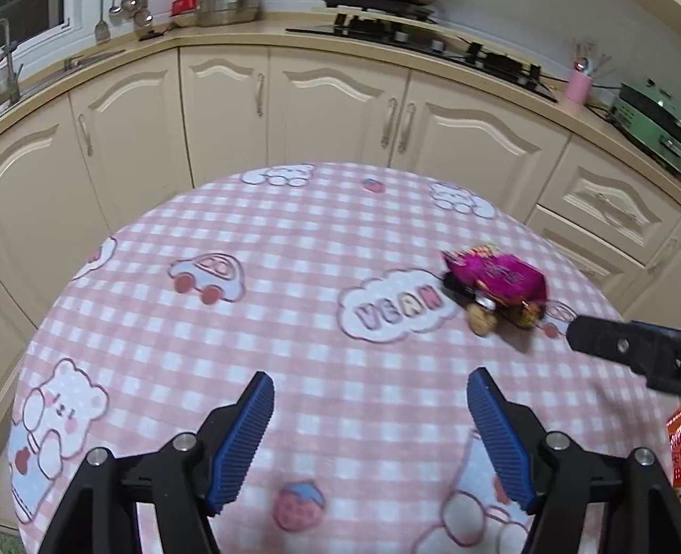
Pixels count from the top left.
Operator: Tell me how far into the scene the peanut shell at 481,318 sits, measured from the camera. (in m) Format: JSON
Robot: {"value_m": 0.220}
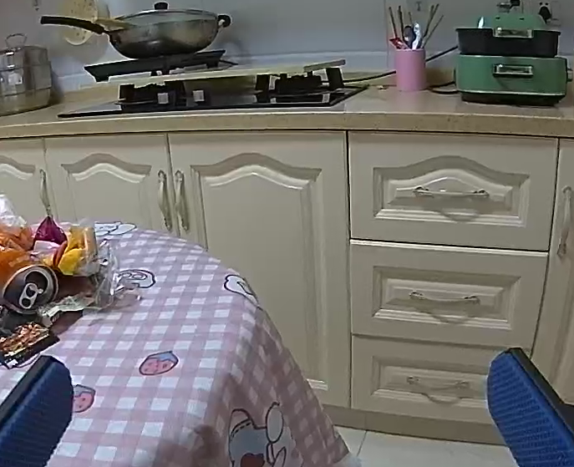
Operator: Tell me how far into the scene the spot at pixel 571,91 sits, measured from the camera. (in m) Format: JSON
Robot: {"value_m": 1.128}
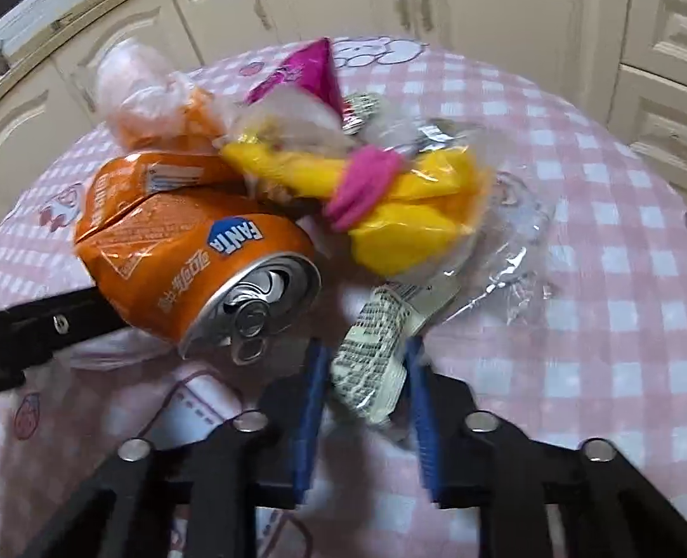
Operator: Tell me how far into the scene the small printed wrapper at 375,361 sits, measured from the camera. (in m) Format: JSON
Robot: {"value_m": 0.113}
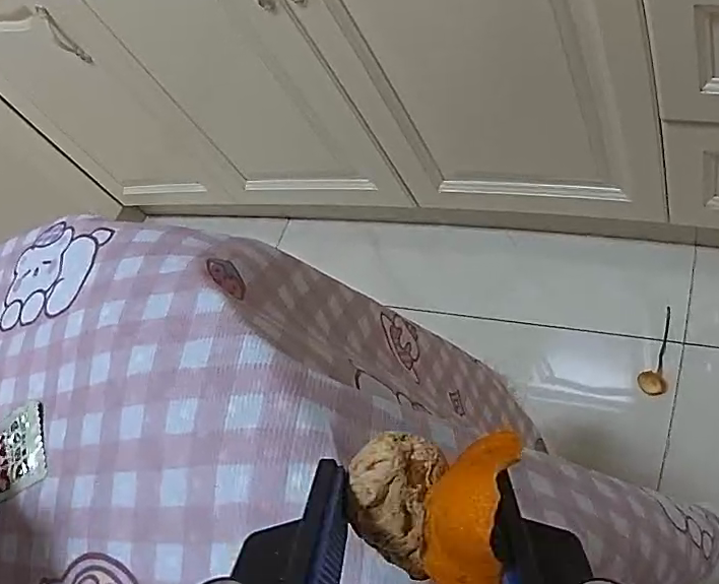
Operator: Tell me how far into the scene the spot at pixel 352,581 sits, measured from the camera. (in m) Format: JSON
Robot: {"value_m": 0.149}
